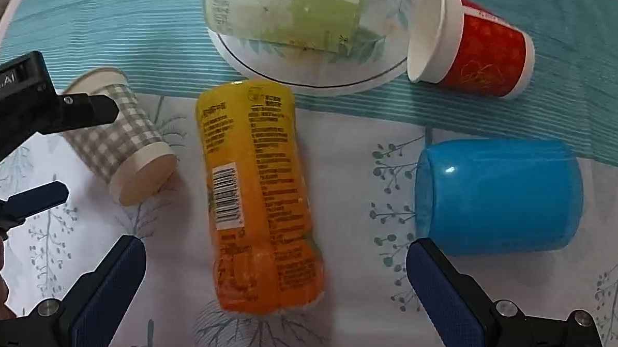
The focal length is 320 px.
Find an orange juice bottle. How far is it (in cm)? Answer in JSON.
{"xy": [256, 202], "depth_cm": 16.1}
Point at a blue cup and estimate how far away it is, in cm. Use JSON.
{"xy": [499, 196], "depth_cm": 13.9}
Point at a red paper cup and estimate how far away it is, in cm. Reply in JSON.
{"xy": [468, 46], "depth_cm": 15.7}
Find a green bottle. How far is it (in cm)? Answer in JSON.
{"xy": [288, 4], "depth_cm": 18.8}
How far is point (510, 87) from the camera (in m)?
0.166
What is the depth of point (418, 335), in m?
0.181
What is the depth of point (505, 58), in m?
0.156
